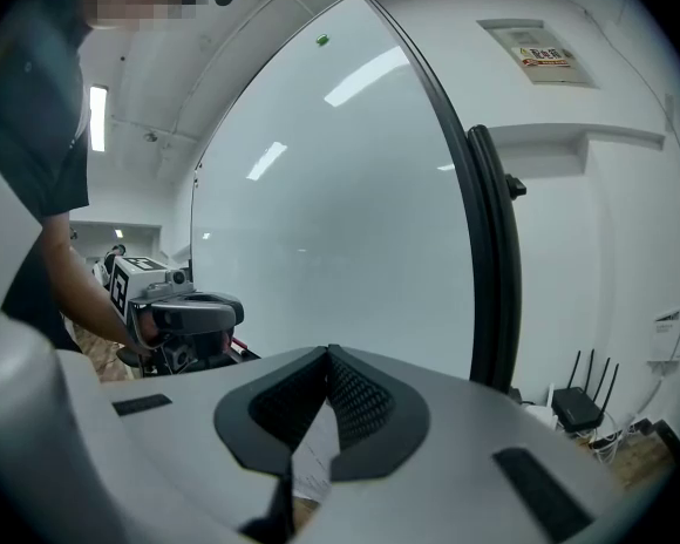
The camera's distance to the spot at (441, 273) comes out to 0.139 m.
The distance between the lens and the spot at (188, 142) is 1.435 m.
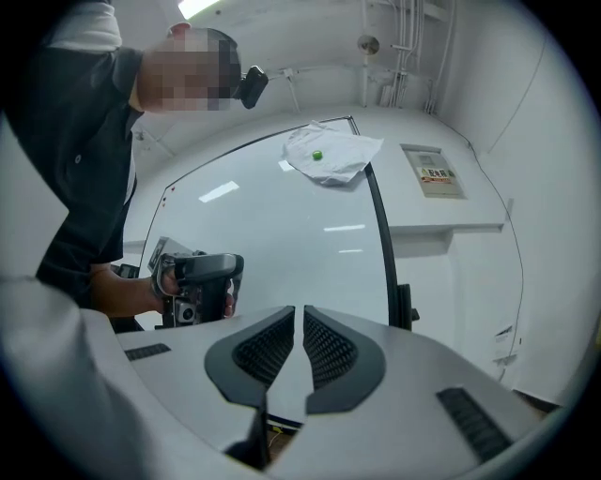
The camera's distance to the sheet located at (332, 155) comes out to 0.361 m.
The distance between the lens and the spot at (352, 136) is 0.360 m.
